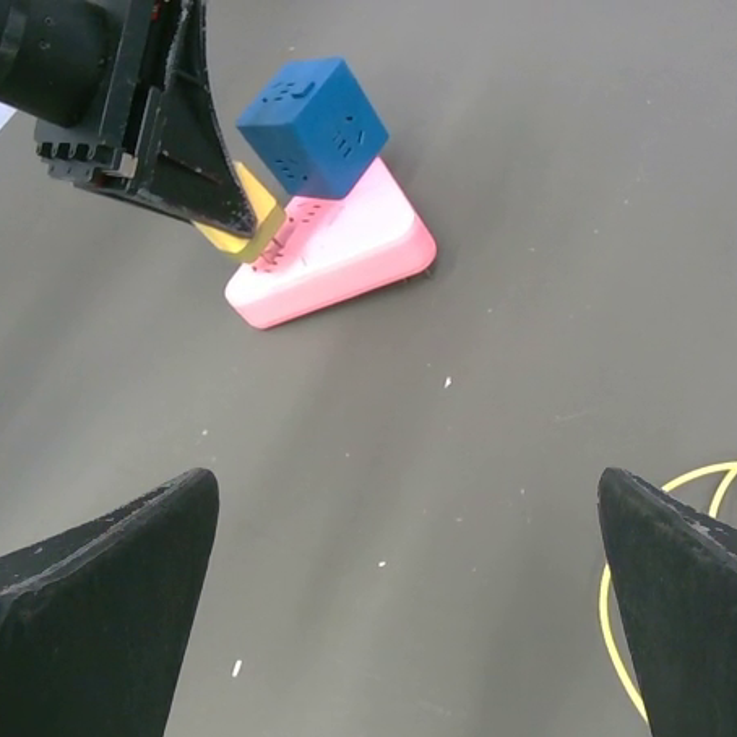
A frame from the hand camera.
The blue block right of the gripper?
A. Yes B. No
B

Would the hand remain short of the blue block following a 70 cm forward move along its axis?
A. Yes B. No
B

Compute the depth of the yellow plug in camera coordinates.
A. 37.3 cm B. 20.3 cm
A

